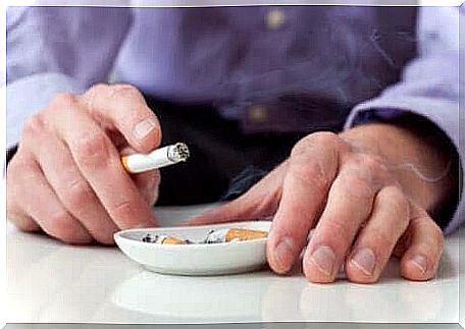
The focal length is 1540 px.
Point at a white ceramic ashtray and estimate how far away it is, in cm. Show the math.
Position in the image: (196, 250)
Endpoints: (116, 243), (265, 250)
Span in pixels = √((265 - 116)² + (250 - 243)²) = 149 px
Real span ≈ 10.5 cm
Distance from the camera = focal length × real span / span in pixels = 1540 × 10.5 / 149 = 108.5 cm
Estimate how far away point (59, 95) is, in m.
1.14
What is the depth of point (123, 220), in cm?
112.4
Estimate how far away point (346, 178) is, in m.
1.11
